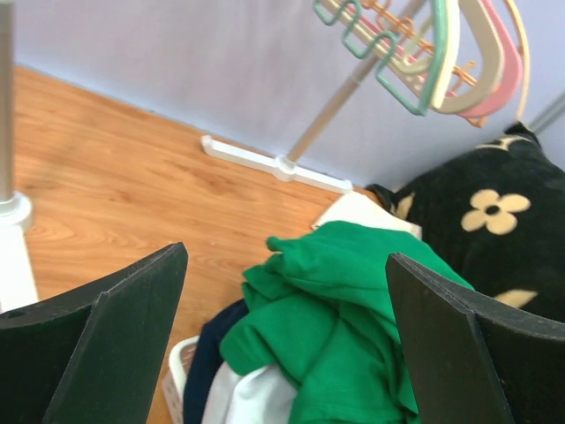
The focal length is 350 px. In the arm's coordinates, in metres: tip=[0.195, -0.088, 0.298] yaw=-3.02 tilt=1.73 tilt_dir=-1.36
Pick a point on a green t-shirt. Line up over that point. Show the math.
Green t-shirt: at (320, 321)
Where the gripper would land: below the picture
Gap right in the picture: about 0.087 m
Gap up in the picture: about 0.055 m
Picture right, in the arm's axes = (cos(yaw), sin(yaw)) = (cos(-3.02), sin(-3.02)) = (-0.993, -0.121)
Picture up, in the arm's axes = (-sin(yaw), cos(yaw)) = (0.121, -0.993)
Move = gap right * picture right + gap up * picture up = 0.087 * (-0.993, -0.121) + 0.055 * (0.121, -0.993) = (-0.080, -0.065) m
Target = tip + move = (0.195, -0.088) + (-0.080, -0.065) = (0.115, -0.153) m
Length of the move = sqrt((-0.080)^2 + (-0.065)^2) = 0.103 m
Lined up before moving (within 0.02 m)? 0.103 >= 0.02, so no
